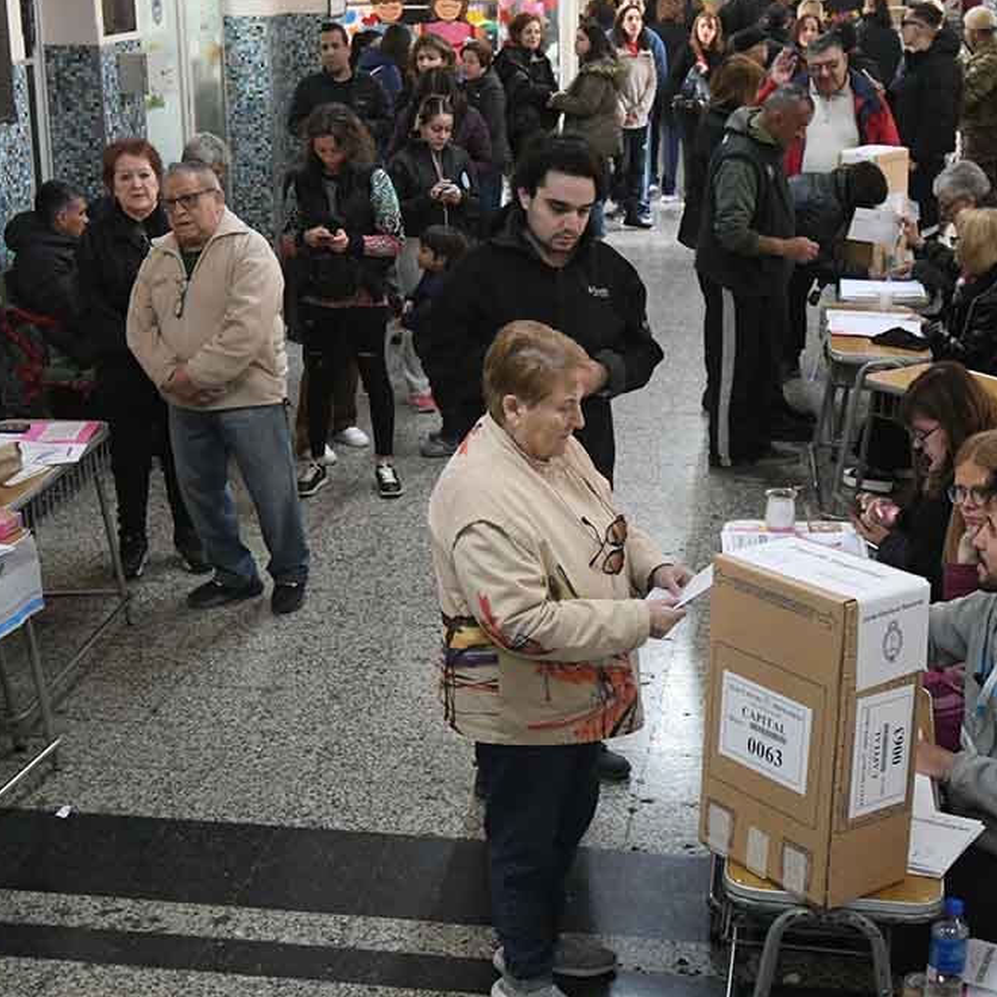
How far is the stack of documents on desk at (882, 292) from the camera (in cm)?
764.5
